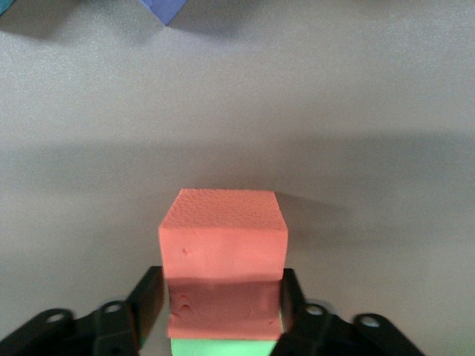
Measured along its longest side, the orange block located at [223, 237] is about 3.1 in.
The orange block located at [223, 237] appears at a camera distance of 5.0 in.
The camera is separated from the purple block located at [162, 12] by 5.8 in.
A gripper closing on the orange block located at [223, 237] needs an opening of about 2.2 in.
